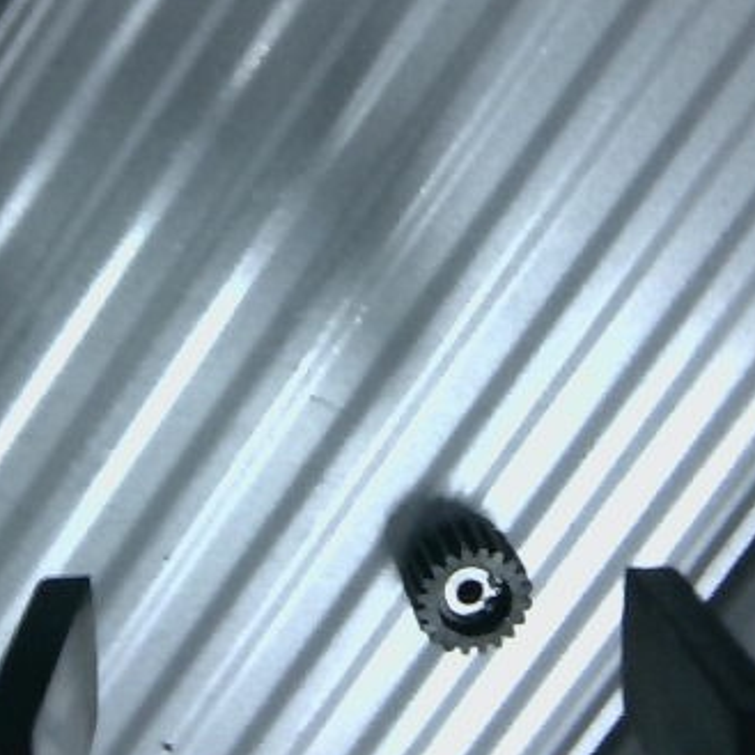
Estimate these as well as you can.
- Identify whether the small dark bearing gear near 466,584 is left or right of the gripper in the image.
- right
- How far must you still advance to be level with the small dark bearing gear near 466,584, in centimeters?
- 4 centimeters
